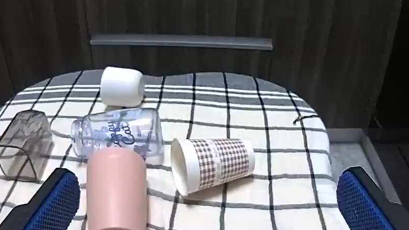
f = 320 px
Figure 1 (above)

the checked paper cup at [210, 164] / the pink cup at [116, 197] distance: 12 cm.
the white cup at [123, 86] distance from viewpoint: 52 cm.
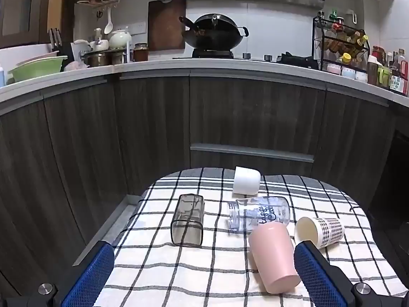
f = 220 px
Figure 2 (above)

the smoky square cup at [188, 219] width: 6 cm.
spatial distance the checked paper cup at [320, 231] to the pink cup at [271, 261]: 12 cm.
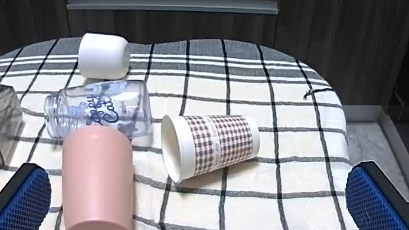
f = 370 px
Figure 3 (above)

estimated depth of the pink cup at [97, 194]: 29 cm.
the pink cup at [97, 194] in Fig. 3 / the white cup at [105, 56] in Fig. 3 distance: 26 cm.
